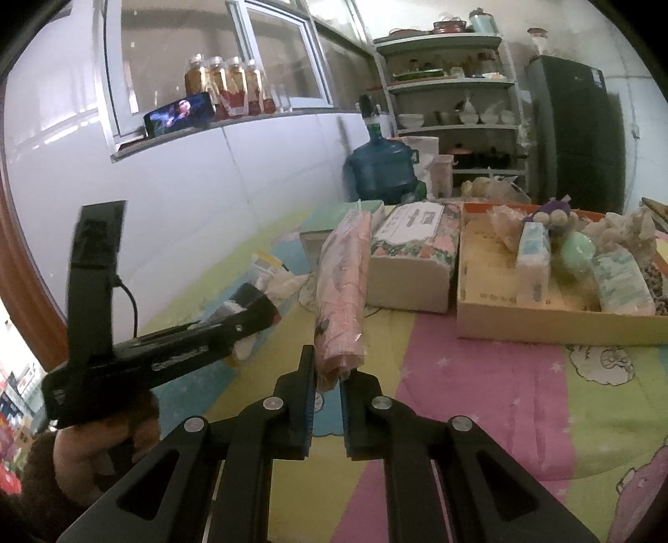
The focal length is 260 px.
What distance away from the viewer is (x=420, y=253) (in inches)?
7.34

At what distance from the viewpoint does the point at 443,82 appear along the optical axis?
1.257 metres

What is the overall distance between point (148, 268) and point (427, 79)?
6.543 feet

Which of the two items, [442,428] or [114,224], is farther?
[114,224]

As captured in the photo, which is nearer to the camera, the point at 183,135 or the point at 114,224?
the point at 114,224

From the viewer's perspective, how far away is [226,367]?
0.717 ft

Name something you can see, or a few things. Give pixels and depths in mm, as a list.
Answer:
- cardboard tray (542, 317): 131 mm
- pink wrapped soft pack (344, 292): 104 mm
- floral tissue box (413, 259): 186 mm

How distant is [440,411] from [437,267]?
0.102 metres

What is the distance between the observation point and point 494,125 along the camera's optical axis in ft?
4.145

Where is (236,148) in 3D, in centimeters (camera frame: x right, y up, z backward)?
(-20.9, 31.2, -49.9)

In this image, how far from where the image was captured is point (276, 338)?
0.238m

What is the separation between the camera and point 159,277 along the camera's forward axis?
0.372 metres

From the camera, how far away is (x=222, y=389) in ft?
0.645

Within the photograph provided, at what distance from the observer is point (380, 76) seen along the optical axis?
138.3 cm

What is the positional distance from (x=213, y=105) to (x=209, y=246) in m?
0.302

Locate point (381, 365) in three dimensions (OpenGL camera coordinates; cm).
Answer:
(3.9, -5.9, -18.1)

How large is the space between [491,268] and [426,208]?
9.5cm

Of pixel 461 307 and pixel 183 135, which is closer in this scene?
pixel 461 307
